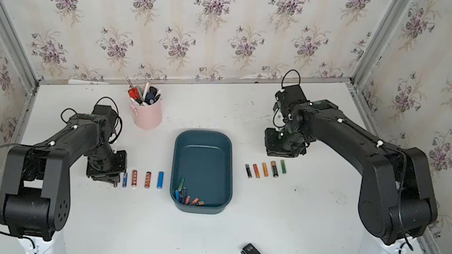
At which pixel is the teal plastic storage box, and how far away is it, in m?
(206, 165), 1.000 m
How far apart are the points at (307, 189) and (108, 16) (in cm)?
79.0
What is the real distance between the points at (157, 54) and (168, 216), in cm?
55.3
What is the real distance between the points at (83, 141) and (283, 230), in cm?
57.5
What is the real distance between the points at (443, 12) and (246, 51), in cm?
55.1
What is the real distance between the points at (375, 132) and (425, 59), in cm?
28.7
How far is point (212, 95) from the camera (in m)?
1.25
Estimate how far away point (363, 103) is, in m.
1.24
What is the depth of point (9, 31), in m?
1.07
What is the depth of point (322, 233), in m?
0.91
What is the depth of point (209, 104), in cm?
116.0
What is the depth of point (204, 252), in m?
0.85
